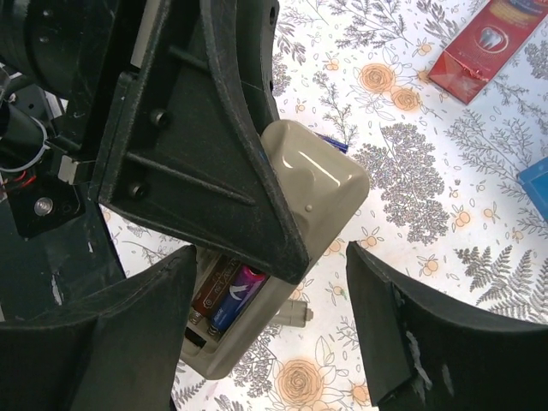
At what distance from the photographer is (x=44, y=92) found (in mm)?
394

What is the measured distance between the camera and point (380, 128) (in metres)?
0.360

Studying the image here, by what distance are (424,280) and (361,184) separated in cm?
22.8

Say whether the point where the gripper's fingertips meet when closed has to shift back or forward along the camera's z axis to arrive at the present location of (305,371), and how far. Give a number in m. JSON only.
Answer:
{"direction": "forward", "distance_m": 0.150}

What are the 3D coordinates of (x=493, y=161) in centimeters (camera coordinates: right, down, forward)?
(22.6, -4.9, 34.3)

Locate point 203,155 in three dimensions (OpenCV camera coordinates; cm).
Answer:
(-2.6, -2.0, 12.3)

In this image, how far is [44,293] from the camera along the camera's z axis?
0.331m

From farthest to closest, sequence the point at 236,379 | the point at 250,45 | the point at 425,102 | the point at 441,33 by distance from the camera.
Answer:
the point at 441,33 > the point at 425,102 > the point at 236,379 > the point at 250,45

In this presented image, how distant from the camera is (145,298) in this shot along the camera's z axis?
0.298ft

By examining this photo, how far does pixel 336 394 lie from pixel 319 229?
0.227 m

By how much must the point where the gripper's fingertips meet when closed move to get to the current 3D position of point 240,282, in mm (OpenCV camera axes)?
(-13, 12, -8)

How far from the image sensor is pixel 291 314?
31.2 cm

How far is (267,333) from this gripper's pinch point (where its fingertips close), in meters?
0.187

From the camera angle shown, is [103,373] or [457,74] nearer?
[103,373]

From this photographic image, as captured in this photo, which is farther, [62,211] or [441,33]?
[441,33]

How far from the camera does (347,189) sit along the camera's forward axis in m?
0.127

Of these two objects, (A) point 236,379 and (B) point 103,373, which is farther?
(A) point 236,379

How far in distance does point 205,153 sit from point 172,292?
0.165ft

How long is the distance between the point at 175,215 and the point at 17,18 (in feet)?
0.306

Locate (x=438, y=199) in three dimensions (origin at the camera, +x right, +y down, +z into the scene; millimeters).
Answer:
(165, -9, 335)

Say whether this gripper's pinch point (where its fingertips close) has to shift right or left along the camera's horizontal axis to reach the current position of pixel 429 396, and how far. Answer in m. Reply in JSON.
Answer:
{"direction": "right", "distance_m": 0.035}

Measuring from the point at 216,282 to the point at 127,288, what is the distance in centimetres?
6.1

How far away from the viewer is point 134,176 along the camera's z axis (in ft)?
0.409

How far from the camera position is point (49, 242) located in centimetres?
34.5

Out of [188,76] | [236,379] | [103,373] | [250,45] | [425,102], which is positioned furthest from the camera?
[425,102]

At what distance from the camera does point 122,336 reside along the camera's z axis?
7.8 cm

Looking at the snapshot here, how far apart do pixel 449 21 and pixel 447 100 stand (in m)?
0.108
